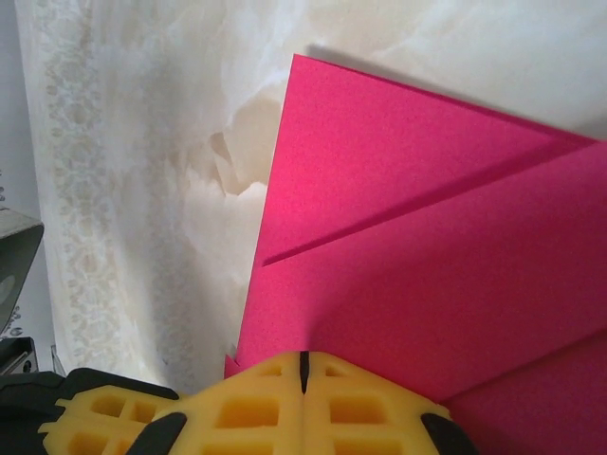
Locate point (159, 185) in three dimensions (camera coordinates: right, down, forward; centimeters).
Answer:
(-6.4, -2.1, 16.5)

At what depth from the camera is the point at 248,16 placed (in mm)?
103

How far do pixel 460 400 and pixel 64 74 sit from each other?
0.347m

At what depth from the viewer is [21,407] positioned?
0.373 feet

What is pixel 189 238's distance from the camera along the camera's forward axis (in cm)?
14.9

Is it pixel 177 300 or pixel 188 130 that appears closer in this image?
pixel 188 130

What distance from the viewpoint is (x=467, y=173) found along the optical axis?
2.35 inches

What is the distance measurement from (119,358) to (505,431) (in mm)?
263

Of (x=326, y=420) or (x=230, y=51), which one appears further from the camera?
(x=230, y=51)

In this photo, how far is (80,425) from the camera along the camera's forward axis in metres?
0.113

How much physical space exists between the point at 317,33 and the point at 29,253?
4.03 inches

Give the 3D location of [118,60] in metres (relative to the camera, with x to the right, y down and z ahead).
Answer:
(-0.096, -0.089, 0.191)

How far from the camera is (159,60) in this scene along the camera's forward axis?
15.1 cm

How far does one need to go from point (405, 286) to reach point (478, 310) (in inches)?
0.54

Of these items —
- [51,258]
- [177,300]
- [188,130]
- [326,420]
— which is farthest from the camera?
[51,258]

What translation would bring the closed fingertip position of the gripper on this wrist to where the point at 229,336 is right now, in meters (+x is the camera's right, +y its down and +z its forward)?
(-0.027, 0.002, 0.040)

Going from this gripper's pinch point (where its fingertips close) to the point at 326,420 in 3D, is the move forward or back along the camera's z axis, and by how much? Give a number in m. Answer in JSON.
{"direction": "back", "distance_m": 0.032}

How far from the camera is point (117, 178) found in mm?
215

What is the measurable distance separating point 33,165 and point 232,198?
0.555 meters

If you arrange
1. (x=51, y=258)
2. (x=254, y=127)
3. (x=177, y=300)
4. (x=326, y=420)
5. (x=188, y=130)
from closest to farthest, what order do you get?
(x=326, y=420), (x=254, y=127), (x=188, y=130), (x=177, y=300), (x=51, y=258)

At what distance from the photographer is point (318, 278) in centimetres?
8.9

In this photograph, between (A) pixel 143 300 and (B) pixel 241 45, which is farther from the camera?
(A) pixel 143 300

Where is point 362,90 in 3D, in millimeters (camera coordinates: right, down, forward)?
(12, -28, 74)

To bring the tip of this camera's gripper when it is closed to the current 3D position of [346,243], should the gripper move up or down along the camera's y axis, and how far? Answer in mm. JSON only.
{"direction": "up", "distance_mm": 33}

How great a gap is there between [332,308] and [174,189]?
0.320 feet

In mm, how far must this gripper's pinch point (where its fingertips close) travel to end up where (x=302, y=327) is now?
11

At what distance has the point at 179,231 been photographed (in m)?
0.155
